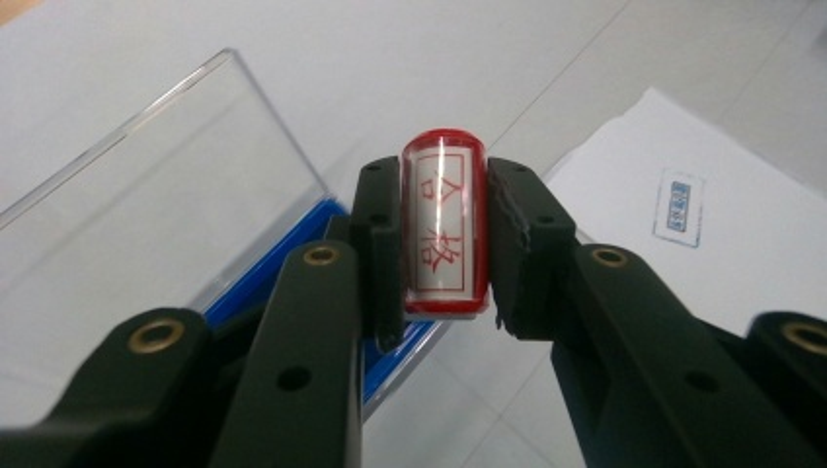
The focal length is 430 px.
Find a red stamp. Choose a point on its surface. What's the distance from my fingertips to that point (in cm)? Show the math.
Where the fingertips would meet: at (432, 215), depth ~ 10.8 cm
Red stamp: at (443, 234), depth ~ 10.4 cm
Forward = object depth - fingertip depth = 10.4 - 10.8 = -0.4 cm
Right of the fingertips ~ 0.3 cm
Down from the fingertips ~ 0.5 cm
Total distance = sqrt(forward**2 + right**2 + down**2) = sqrt((-0.4)**2 + 0.3**2 + 0.5**2) = 0.7 cm
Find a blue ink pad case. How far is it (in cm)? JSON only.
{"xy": [262, 277], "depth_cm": 20.1}
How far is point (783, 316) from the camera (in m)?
0.066
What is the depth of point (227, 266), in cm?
22.0
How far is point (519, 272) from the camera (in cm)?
8.6
